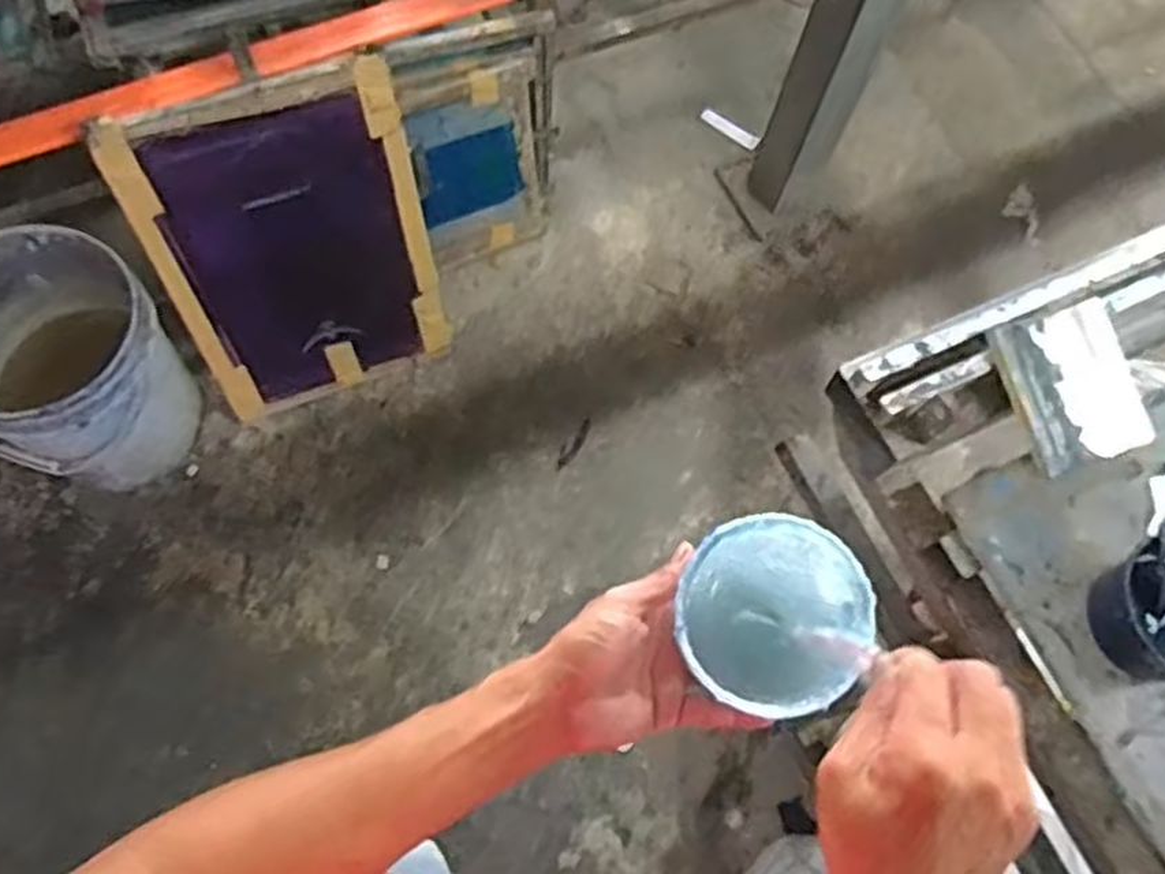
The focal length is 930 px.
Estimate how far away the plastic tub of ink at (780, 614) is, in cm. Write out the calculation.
Edges: (775, 512), (775, 721)
Actual span: about 12.7 cm
Apparent span = 721 - 512 = 209 px
Depth = focal length * actual span / apparent span = 930 * 12.7 / 209 = 56.5 cm
